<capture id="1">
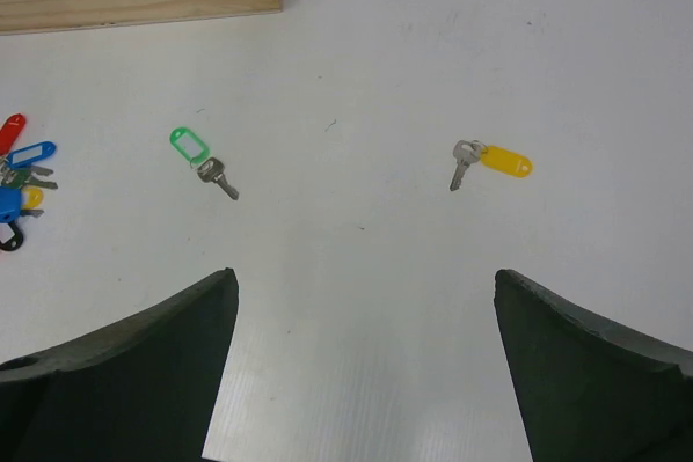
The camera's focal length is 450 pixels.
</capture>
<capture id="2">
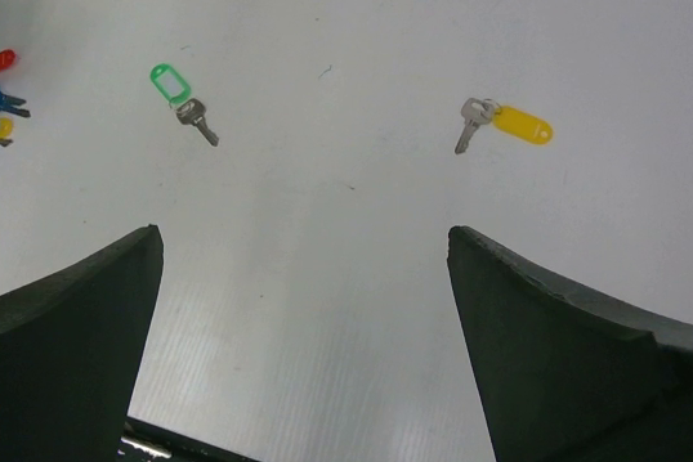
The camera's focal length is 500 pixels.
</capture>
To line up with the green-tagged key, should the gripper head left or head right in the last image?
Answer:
left
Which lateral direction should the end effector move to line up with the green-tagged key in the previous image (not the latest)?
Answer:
left
